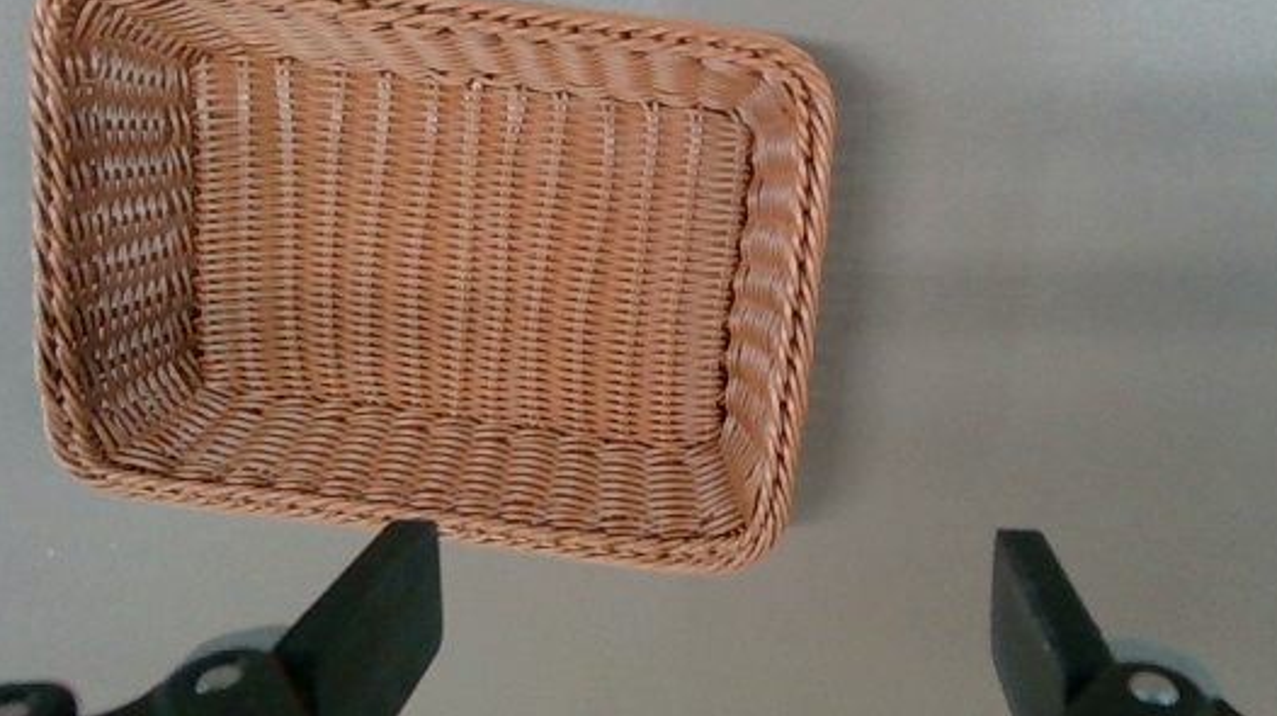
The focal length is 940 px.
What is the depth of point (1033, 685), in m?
0.126
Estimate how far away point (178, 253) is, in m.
0.461
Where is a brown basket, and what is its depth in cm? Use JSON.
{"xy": [394, 251], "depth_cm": 46.7}
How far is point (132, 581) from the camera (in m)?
0.506
